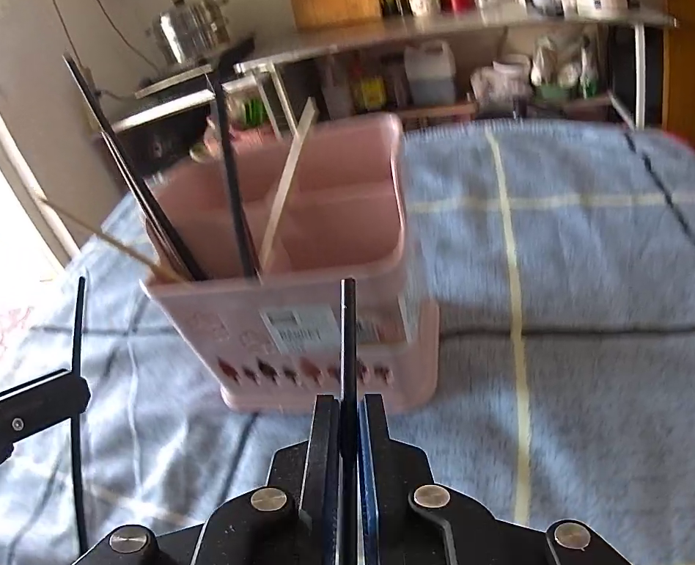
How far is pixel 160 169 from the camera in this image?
1.52 metres

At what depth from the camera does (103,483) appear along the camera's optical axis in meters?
0.26

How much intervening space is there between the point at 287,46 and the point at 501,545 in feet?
4.61

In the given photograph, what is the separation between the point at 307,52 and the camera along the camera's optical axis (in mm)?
1094

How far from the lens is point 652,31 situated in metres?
0.90

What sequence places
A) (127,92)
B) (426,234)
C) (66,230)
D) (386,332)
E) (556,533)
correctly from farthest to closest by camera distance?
(127,92)
(66,230)
(426,234)
(386,332)
(556,533)

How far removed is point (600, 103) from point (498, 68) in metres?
0.35

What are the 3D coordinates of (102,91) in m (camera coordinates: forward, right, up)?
(1.377, -0.897, 0.710)

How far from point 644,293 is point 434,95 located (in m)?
1.30

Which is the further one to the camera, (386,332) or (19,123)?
(19,123)

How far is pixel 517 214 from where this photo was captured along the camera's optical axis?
0.37m

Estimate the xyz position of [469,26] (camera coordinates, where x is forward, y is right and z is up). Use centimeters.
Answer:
(97.0, 30.5, 64.0)

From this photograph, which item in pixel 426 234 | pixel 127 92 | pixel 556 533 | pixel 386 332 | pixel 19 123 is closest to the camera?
pixel 556 533

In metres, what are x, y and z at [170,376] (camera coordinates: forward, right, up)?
(0.328, -0.138, -0.072)

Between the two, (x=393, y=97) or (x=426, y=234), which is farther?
(x=393, y=97)

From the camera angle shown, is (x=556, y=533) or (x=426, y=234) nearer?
(x=556, y=533)

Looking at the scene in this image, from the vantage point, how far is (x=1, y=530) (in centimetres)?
24.2

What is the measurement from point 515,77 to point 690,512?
139.7cm

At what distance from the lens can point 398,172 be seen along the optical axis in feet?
0.68

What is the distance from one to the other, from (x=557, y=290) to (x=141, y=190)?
277 mm

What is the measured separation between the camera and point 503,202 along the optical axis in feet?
1.26

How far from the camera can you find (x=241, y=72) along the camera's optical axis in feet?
3.79

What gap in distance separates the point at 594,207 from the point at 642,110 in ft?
3.06
